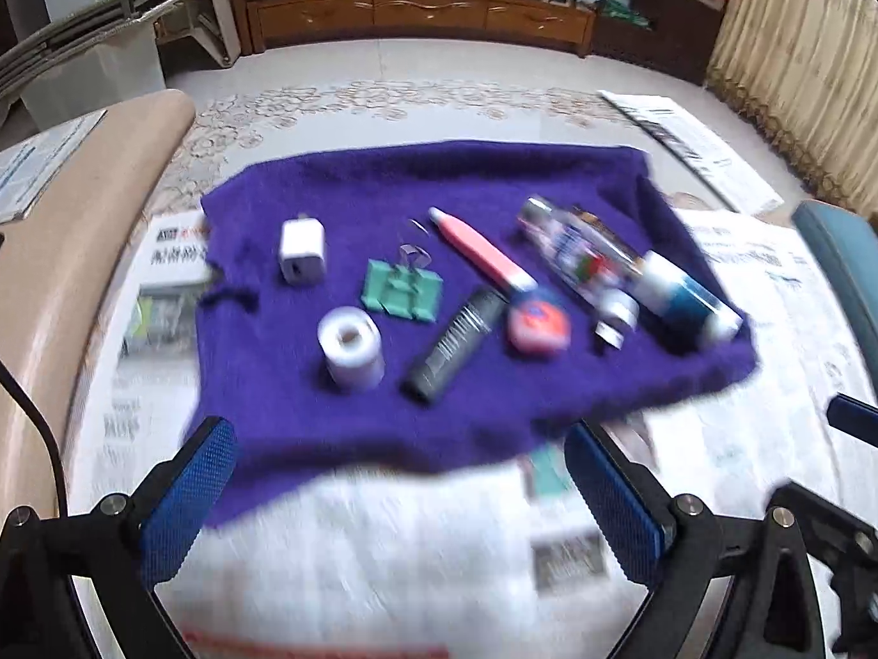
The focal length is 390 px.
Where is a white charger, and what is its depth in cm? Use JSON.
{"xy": [301, 250], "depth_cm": 22.6}
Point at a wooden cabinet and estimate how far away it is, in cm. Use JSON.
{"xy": [407, 10], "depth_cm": 149.6}
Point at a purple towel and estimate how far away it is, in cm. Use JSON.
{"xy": [470, 171], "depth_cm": 29.3}
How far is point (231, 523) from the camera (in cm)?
16.5
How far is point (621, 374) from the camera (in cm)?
21.0
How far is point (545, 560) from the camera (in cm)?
15.7
